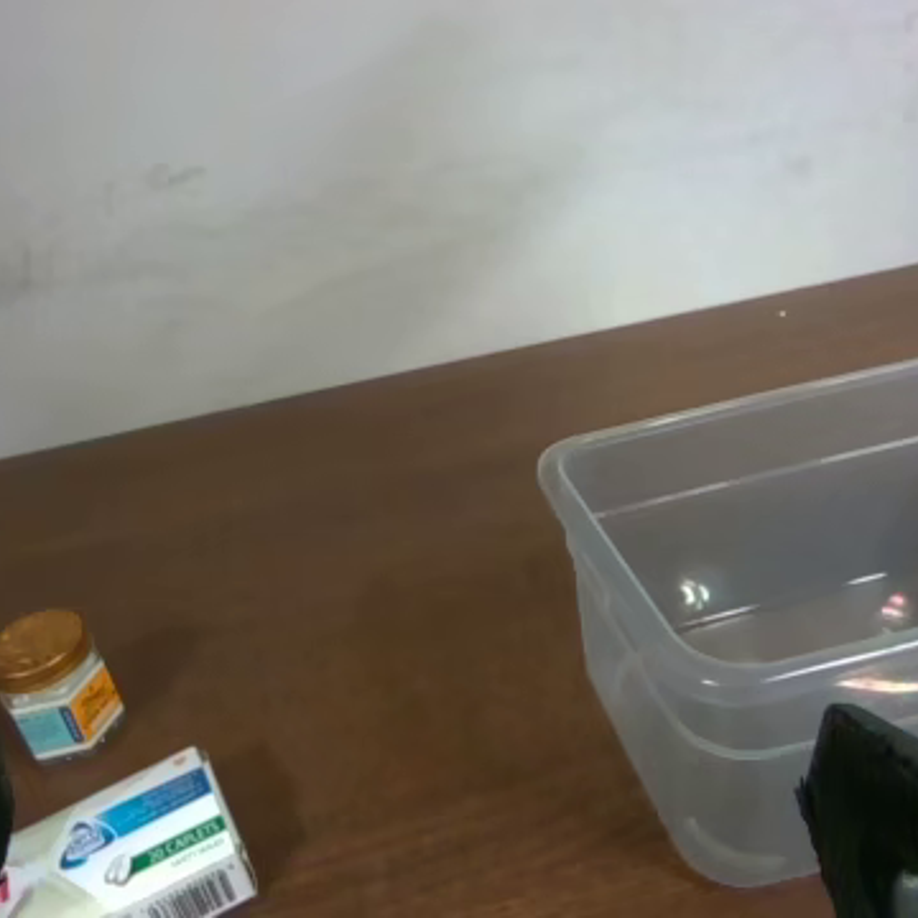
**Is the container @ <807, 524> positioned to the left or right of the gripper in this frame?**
right

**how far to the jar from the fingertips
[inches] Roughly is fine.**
10 inches

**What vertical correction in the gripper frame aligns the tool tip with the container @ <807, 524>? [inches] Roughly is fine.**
4 inches down

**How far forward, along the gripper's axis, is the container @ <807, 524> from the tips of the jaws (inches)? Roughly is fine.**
9 inches

